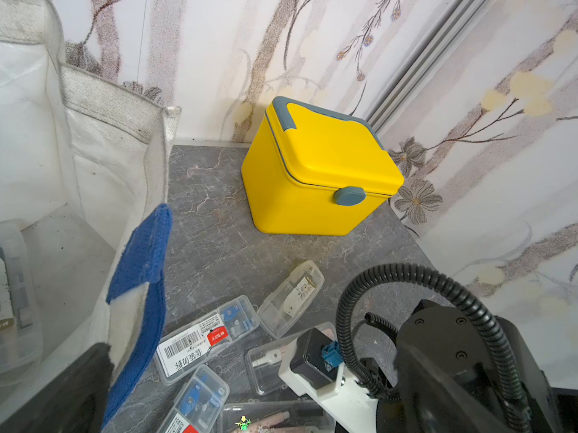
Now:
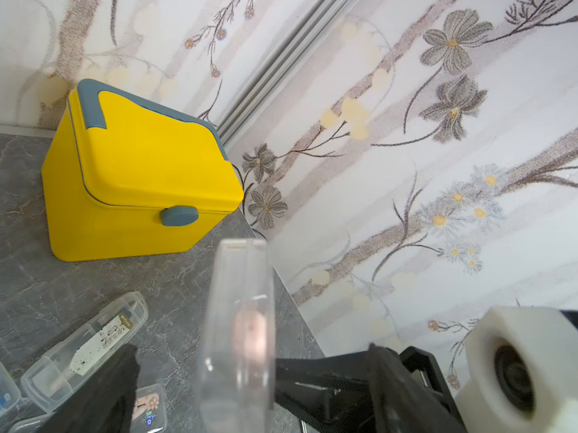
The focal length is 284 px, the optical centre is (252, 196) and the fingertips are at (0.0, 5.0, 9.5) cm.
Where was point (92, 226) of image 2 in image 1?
[286, 204]
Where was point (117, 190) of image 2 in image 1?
[310, 171]
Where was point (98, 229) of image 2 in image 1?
[290, 206]
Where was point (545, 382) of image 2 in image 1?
out of view
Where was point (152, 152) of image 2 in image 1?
[327, 144]
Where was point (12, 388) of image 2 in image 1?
[254, 315]
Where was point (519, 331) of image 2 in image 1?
out of view
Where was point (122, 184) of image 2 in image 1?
[313, 167]
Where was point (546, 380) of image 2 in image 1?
out of view
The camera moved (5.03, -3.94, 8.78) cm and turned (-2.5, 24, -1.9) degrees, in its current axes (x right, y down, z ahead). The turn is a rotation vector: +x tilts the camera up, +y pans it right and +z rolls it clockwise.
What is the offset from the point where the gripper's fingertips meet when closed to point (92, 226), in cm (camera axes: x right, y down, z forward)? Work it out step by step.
Match in image 1: (286, 204)
Lens distortion: small
Corrected for the turn = (286, 204) rotated by (2.5, -24, 1.9) degrees = (164, 191)
Parallax in x = 164 - 92 = 72 px
Pixels from centre = 164 - 252 = -88 px
Depth = (focal length · move right - pixels from centre · move ahead) / parallax = (284 · 5.03 - (-88) · 8.78) / 72 = (1428.52 - (-772.64)) / 72 = 2201.16 / 72 = 30.6 cm
Right of the camera ≈ -17.4 cm
Down from the camera ≈ 3.0 cm
From the fingertips = (right, down, depth) - fingertips = (-17.4, 3.0, 30.6) - (0.0, 5.0, 9.5) = (-17.4, -2.0, 21.1) cm
If I closed now, would that point be between the fingertips? no
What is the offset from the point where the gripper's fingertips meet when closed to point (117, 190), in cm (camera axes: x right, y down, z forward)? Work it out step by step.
Match in image 1: (310, 171)
Lens distortion: small
Corrected for the turn = (310, 171) rotated by (2.5, -24, 1.9) degrees = (190, 158)
Parallax in x = 190 - 117 = 73 px
Pixels from centre = 190 - 252 = -62 px
Depth = (focal length · move right - pixels from centre · move ahead) / parallax = (284 · 5.03 - (-62) · 8.78) / 73 = (1428.52 - (-544.36)) / 73 = 1972.88 / 73 = 27.0 cm
Right of the camera = (x - centre x) · depth / focal length = (117 - 252) · 27.0 / 284 = -12.8 cm
Down from the camera = (y - centre y) · depth / focal length = (190 - 196) · 27.0 / 284 = -0.6 cm
From the fingertips = (right, down, depth) - fingertips = (-12.8, -0.6, 27.0) - (0.0, 5.0, 9.5) = (-12.8, -5.6, 17.5) cm
If I closed now, would that point be between the fingertips? no
